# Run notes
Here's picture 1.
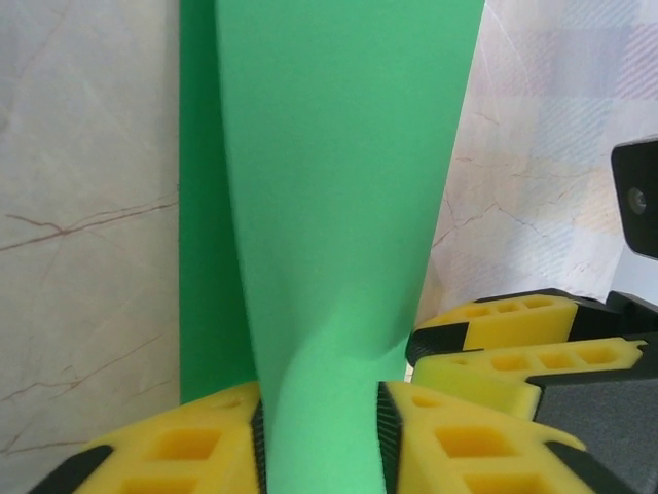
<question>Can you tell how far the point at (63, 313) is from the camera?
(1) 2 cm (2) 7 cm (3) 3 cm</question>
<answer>2</answer>
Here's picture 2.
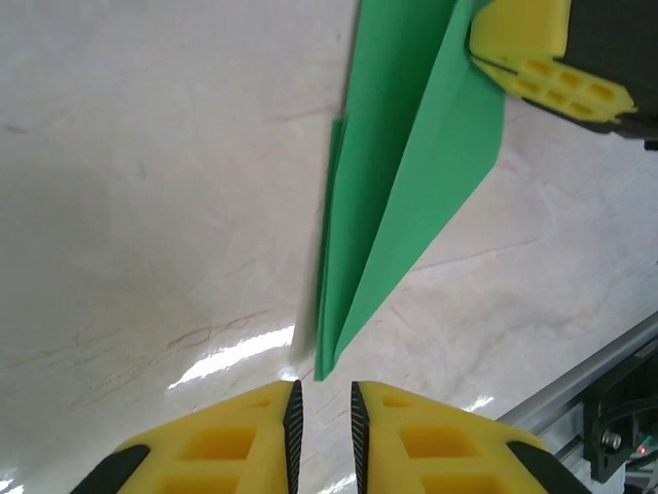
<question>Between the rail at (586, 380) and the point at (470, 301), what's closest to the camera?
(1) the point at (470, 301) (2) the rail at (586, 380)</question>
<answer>1</answer>
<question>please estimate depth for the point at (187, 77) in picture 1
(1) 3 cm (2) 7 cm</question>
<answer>2</answer>
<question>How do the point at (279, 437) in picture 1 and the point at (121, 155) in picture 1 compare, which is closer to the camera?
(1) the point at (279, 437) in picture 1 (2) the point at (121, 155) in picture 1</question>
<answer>2</answer>
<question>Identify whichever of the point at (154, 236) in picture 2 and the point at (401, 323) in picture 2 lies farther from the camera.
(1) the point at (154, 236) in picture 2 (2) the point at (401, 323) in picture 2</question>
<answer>2</answer>
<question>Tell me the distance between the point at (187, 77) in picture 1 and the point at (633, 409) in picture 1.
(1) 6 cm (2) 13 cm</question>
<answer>2</answer>
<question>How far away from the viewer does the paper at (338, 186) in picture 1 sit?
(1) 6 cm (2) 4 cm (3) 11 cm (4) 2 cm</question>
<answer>3</answer>
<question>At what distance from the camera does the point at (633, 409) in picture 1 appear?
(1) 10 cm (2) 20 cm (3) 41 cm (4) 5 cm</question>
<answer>1</answer>
